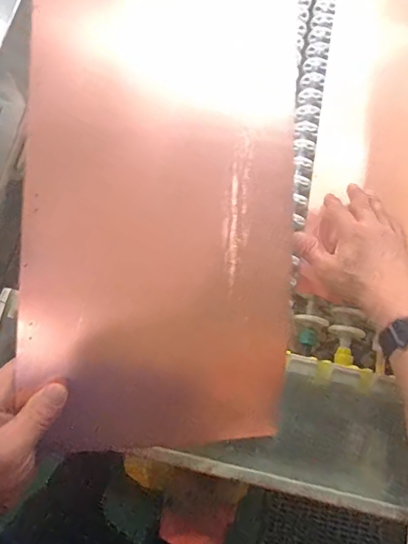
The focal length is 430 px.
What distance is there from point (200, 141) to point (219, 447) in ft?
1.004

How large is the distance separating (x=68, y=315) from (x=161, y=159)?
0.156 m

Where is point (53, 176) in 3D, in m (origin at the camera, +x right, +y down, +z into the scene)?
(-0.118, -0.075, 0.325)

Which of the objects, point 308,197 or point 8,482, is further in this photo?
point 308,197

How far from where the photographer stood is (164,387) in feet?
1.341

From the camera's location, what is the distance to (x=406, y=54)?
2.287 feet

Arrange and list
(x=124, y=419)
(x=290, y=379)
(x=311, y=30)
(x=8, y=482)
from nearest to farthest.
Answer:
(x=8, y=482), (x=124, y=419), (x=290, y=379), (x=311, y=30)

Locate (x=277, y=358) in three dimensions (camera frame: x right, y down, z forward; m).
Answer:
(0.070, 0.084, 0.434)

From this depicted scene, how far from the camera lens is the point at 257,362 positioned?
42.6 cm

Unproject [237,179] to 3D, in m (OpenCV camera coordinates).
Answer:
(0.029, -0.088, 0.405)

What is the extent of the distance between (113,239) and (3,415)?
164mm

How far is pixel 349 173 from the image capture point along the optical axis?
571 mm

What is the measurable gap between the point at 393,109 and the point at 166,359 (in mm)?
592

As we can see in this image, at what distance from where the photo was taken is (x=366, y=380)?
1.555 feet

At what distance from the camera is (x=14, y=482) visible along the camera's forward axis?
1.017 ft

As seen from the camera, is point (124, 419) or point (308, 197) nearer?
point (124, 419)

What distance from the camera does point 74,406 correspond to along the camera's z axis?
0.371m

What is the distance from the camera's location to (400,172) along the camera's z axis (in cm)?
73.2

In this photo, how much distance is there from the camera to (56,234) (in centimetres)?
33.8

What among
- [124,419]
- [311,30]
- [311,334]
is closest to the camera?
[124,419]

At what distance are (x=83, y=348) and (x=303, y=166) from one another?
0.392m

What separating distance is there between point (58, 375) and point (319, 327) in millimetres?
324

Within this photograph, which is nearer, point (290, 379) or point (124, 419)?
point (124, 419)
